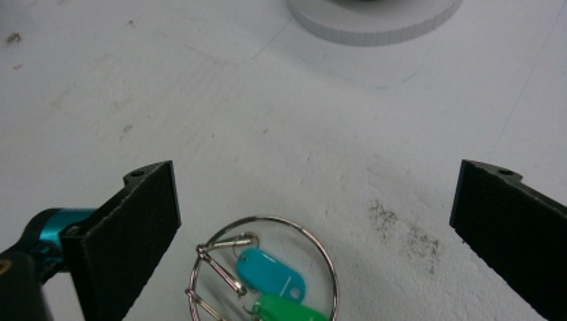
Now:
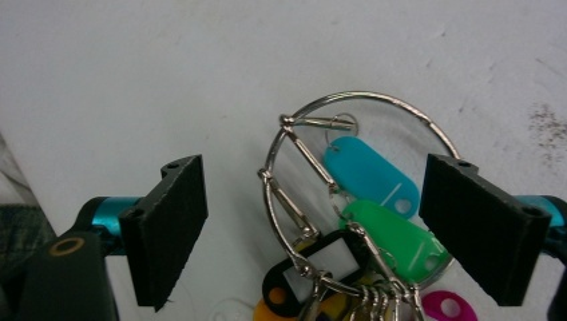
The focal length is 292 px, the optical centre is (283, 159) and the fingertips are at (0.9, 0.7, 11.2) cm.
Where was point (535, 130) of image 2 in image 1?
[373, 218]
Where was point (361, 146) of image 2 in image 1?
[260, 253]
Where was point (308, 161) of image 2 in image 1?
[220, 275]
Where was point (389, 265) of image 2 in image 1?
out of view
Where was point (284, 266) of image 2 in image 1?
out of view
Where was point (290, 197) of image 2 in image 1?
[210, 305]
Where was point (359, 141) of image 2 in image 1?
[259, 249]
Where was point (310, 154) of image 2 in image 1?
[221, 270]
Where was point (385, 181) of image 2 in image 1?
[280, 276]
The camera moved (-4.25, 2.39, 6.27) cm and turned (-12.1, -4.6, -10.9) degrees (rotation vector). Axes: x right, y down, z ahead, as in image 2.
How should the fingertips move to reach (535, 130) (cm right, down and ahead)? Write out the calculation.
Match in image 1: (373, 218)
Lens distortion: small
Without the rotation = (373, 218) rotated by (12.1, 4.6, 10.9) degrees = (389, 175)
Disparity in x = 389 − 535 = -146 px
Pixels from centre = 389 − 283 = 106 px
Depth = (focal length × move right − pixels from centre × move ahead) / disparity = (292 × (-4.25) − 106 × 6.27) / (-146) = (-1241 − 664.62) / (-146) = -1905.62 / (-146) = 13.1 cm
Right of the camera ≈ 11.5 cm
Down from the camera ≈ -1.3 cm
From the fingertips = (right, down, depth) − fingertips = (11.5, -1.3, 13.1) − (0.9, 0.7, 11.2) = (10.6, -2.0, 1.9) cm
Between the fingers? no
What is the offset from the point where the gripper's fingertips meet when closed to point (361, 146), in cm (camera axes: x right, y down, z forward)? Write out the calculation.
Match in image 1: (260, 253)
Lens distortion: small
Without the rotation = (260, 253) rotated by (12.1, 4.6, 10.9) degrees = (273, 185)
Disparity in x = 273 − 361 = -88 px
Pixels from centre = 273 − 283 = -10 px
Depth = (focal length × move right − pixels from centre × move ahead) / disparity = (292 × (-4.25) − (-10) × 6.27) / (-88) = (-1241 − (-62.7)) / (-88) = -1178.3 / (-88) = 13.4 cm
Right of the camera = (x − centre x) × depth / focal length = (361 − 283) × 13.4 / 292 = 3.6 cm
Down from the camera = (y − centre y) × depth / focal length = (146 − 159) × 13.4 / 292 = -0.6 cm
From the fingertips = (right, down, depth) − fingertips = (3.6, -0.6, 13.4) − (0.9, 0.7, 11.2) = (2.7, -1.3, 2.2) cm
Between the fingers? no
